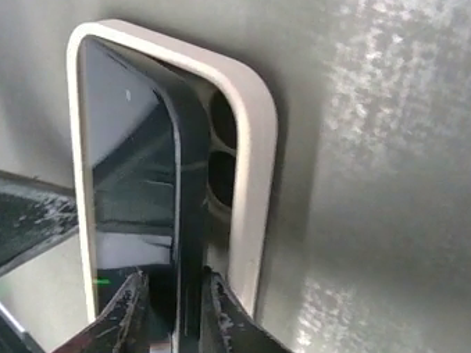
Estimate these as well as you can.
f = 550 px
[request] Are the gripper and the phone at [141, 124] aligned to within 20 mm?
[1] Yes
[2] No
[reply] 2
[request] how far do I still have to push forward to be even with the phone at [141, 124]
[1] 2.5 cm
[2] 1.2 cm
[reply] 1
